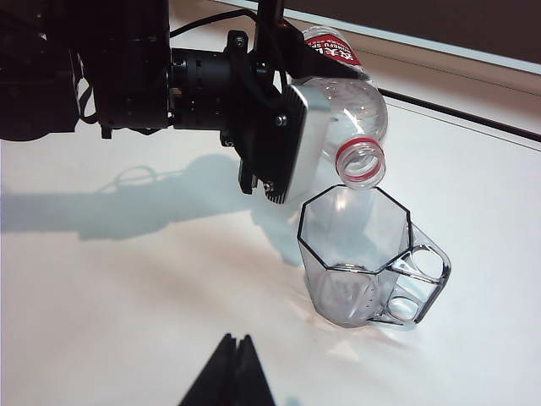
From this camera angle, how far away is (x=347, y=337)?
321 mm

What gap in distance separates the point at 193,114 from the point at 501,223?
1.023 ft

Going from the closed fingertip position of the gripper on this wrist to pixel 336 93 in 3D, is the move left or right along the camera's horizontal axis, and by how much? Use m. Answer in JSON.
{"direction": "right", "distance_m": 0.051}

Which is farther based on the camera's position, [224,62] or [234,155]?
[234,155]

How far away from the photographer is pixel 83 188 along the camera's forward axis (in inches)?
18.49

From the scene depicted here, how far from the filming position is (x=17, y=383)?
32.1 cm

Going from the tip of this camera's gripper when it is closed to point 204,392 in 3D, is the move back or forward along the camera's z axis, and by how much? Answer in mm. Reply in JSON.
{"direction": "back", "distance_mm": 18}

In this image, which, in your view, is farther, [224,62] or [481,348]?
[481,348]

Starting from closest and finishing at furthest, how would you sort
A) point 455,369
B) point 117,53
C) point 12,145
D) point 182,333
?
point 117,53
point 455,369
point 182,333
point 12,145

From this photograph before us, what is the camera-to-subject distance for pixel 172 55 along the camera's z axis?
260mm

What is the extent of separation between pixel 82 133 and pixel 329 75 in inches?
16.23

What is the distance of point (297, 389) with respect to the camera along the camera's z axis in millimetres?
298

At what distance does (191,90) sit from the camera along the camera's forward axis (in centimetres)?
26.6

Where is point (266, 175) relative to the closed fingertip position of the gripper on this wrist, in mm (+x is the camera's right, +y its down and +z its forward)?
(3, -54, 156)

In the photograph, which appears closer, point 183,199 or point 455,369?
point 455,369

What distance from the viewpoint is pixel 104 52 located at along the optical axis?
0.236m

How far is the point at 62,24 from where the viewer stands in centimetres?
23.0

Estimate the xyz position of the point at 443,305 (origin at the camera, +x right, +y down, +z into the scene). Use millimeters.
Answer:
(144, 89, 331)

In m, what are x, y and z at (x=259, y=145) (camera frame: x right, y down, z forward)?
(-0.010, -0.036, 0.247)

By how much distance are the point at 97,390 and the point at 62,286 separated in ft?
0.385

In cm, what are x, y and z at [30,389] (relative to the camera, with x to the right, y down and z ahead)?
(-20.3, 15.5, 31.7)

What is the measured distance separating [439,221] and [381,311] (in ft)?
0.421

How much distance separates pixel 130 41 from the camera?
0.235 m

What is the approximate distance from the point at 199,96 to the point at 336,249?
178 millimetres

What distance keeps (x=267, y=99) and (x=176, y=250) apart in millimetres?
216

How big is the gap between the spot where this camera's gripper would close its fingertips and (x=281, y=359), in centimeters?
23.7

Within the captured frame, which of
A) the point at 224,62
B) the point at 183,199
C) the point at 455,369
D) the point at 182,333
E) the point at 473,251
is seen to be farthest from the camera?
the point at 183,199
